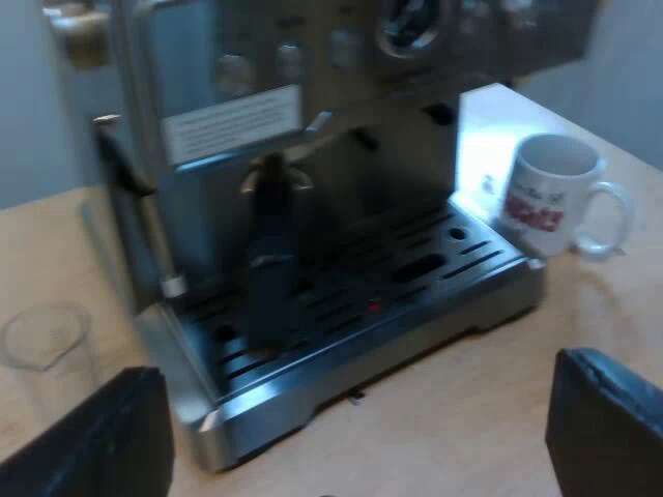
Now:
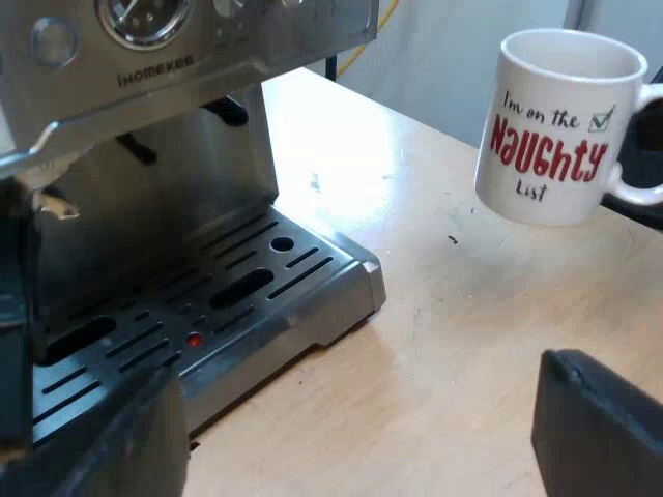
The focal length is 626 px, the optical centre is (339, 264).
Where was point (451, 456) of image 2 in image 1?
hidden
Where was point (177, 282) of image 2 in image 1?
[363, 253]
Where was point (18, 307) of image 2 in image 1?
[285, 247]
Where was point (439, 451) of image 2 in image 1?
hidden
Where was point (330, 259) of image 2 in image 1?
[499, 252]
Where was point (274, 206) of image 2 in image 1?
[449, 201]
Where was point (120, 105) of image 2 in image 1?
[372, 101]
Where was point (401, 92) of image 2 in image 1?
[574, 103]
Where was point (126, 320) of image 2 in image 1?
[323, 281]
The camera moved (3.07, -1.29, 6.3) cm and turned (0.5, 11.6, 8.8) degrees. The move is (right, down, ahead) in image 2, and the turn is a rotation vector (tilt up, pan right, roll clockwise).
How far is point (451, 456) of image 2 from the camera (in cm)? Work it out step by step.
In image 1: hidden, so can't triangulate
Depth by eye ≈ 42.5 cm
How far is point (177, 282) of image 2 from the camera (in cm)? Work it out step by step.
In image 1: (363, 253)
Lens distortion: small
Corrected for the turn = (363, 253) rotated by (-0.5, -11.6, -8.8) degrees = (234, 265)
Shift in x = 234 - 177 = 57 px
Pixels from centre = 234 - 339 = -105 px
Depth = (focal length * move right - pixels from centre * move ahead) / shift = (626 * 3.07 - (-105) * 6.3) / 57 = (1921.82 - (-661.5)) / 57 = 2583.32 / 57 = 45.3 cm
